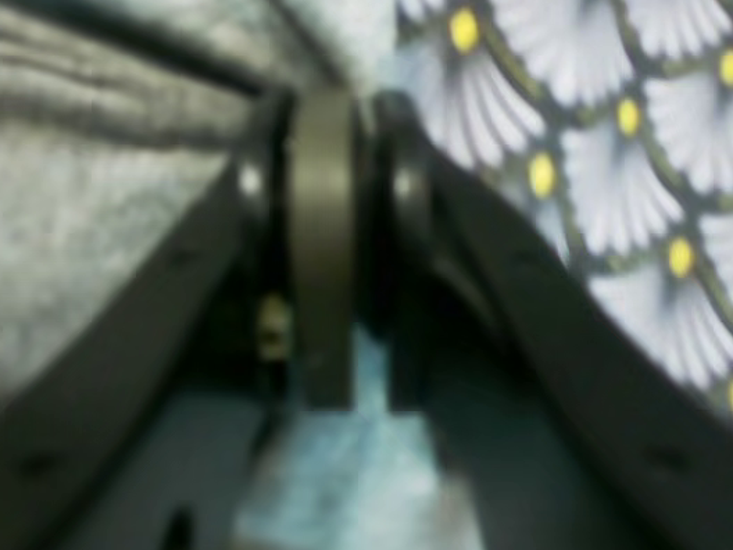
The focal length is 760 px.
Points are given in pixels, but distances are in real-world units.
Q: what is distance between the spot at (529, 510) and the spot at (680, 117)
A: 8.6 centimeters.
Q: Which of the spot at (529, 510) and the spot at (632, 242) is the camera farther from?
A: The spot at (632, 242).
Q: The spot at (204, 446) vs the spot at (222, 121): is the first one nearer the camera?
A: Yes.
